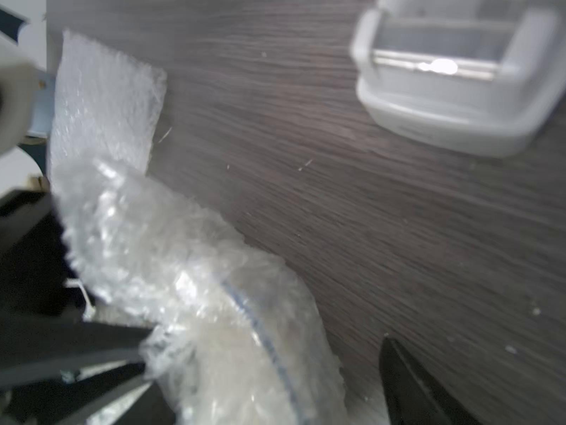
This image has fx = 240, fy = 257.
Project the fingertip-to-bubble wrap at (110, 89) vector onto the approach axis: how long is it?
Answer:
For the fingertips to be even with the bubble wrap at (110, 89), the arm must advance 19.2 centimetres.
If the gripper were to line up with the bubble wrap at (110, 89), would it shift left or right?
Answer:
Horizontally, the bubble wrap at (110, 89) is offset from the gripper to the left.
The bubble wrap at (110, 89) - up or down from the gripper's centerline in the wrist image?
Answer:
In the camera picture, the vertical way to aim at the bubble wrap at (110, 89) is up.
